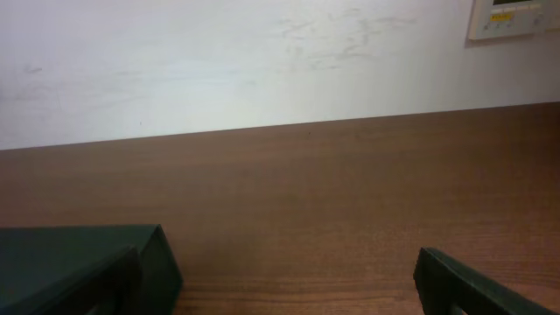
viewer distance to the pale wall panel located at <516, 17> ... 50.3cm
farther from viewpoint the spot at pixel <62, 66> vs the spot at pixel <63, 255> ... The spot at pixel <62, 66>
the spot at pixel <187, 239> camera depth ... 34.8cm
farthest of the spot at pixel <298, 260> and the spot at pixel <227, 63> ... The spot at pixel <227, 63>
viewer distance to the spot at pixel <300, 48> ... 55.7cm
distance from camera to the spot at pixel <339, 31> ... 54.0cm
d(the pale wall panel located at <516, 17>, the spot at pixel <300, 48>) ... 38.7cm
